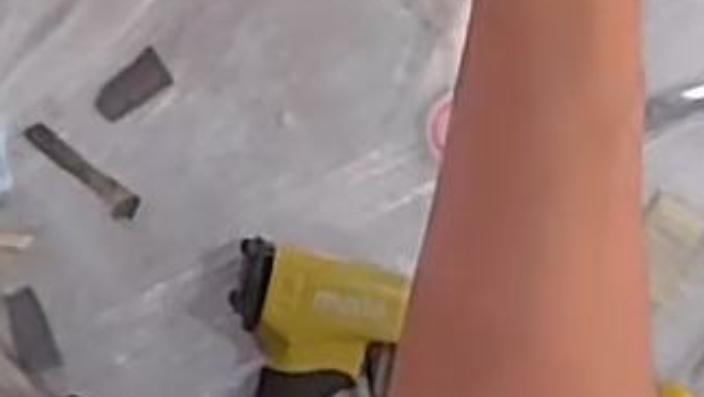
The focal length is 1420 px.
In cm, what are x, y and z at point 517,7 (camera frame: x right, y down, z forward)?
(3.8, -4.4, 33.1)

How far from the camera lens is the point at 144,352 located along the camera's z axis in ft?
2.660

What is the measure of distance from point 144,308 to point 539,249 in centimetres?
50.2

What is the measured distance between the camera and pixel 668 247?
83.2 centimetres

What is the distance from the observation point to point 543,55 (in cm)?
33.1

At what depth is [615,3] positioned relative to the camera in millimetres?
328

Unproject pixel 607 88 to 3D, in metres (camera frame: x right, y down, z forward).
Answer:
(0.059, -0.025, 0.332)

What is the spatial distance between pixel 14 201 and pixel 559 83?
0.519 meters

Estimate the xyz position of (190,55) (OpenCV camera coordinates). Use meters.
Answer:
(-0.091, -0.081, 0.805)

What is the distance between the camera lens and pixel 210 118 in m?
0.809

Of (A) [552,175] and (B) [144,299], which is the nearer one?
(A) [552,175]

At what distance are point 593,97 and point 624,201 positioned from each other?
0.027 m

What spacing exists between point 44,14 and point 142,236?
0.135 metres

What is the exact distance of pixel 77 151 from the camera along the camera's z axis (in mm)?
796

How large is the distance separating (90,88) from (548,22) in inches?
19.90

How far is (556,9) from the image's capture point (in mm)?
326

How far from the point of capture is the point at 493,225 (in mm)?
343

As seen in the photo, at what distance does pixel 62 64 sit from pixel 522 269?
501mm

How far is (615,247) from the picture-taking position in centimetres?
34.1

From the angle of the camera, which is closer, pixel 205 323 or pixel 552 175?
pixel 552 175
